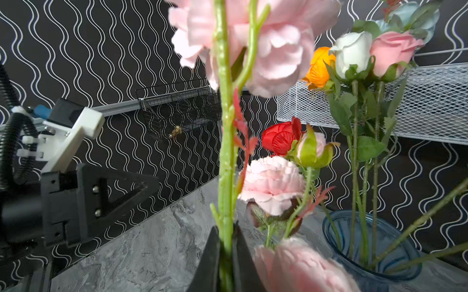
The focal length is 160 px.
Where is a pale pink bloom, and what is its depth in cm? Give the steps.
Pixel: (275, 183)
Edges: (261, 208), (286, 159)
Span in pixels = √((286 − 261)² + (208 − 159)²) = 55 px
Real span ≈ 5.2 cm
Distance from the camera = focal length × real span ÷ span in pixels = 160 × 5.2 ÷ 55 = 15.1 cm
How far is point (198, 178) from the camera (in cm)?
83.4
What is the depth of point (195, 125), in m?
0.741
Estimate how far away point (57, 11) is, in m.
0.411
